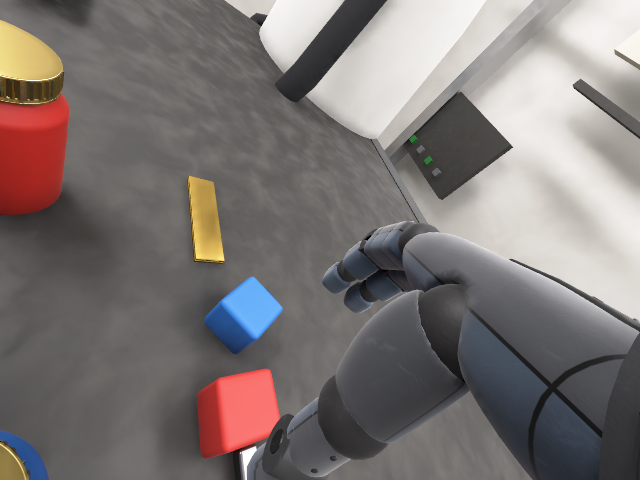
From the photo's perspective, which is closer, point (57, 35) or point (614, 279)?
point (57, 35)

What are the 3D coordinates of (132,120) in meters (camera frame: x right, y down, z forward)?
(-0.253, -0.161, 0.378)

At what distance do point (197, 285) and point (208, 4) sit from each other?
89.1cm

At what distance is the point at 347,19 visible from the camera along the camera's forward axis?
26.58 inches

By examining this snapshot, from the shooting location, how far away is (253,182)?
0.463 m

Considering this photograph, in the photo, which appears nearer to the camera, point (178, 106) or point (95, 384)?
point (95, 384)

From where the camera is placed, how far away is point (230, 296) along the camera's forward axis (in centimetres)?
26.3

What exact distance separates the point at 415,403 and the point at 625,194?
2.269 meters

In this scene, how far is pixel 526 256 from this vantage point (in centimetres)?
186.5

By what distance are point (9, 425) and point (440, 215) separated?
8.196 feet

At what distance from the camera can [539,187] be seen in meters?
1.859

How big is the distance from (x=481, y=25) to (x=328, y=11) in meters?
2.300

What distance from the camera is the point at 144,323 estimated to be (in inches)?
9.90

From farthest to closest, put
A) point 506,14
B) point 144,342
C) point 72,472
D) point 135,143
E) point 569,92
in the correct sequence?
point 506,14 → point 569,92 → point 135,143 → point 144,342 → point 72,472

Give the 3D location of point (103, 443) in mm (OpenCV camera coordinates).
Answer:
(-151, 142, 195)

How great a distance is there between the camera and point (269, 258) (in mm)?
390

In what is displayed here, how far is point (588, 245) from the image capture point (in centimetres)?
164.8

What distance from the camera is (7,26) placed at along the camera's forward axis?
18.3cm

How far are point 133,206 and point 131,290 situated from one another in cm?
10.1

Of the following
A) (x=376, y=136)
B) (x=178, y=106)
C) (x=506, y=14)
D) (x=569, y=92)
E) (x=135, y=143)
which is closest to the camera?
(x=135, y=143)

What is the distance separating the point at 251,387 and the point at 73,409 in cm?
12.1

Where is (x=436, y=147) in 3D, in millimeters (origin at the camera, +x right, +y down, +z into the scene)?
(909, -722, 2186)
